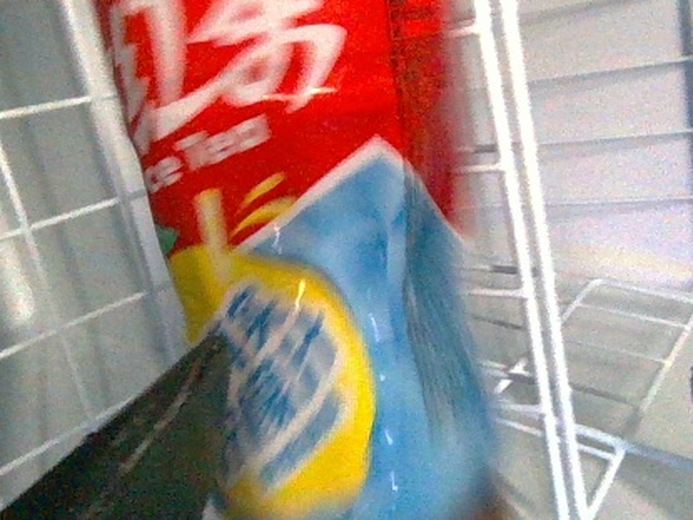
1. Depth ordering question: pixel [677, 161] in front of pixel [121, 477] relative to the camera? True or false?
false
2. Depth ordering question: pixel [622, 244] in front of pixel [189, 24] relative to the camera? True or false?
false
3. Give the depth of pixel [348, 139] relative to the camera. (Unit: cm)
9.8 centimetres from the camera.
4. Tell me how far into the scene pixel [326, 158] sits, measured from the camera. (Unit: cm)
The camera is 9.8 centimetres from pixel [326, 158].
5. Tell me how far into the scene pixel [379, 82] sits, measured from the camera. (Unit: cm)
9.7 centimetres, roughly.
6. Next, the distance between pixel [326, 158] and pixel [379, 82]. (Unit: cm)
About 1.4 centimetres.
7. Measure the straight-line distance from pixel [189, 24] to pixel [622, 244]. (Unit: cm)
roughly 37.5 centimetres
